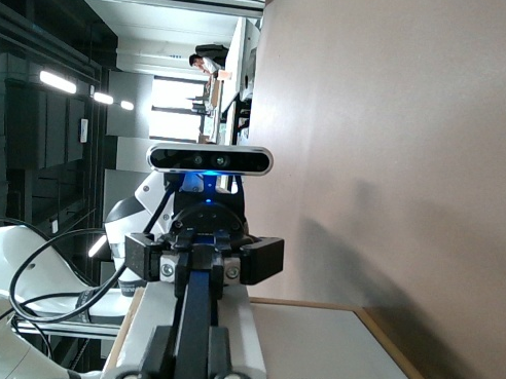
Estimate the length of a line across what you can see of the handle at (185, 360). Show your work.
True size: about 1.1 cm
Edges: (174, 359), (207, 363)
Size in pixels = sqrt((207 - 174)^2 + (363 - 359)^2) = 33 px
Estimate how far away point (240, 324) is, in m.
0.194
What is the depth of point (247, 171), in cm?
32.7
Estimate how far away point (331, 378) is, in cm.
24.5
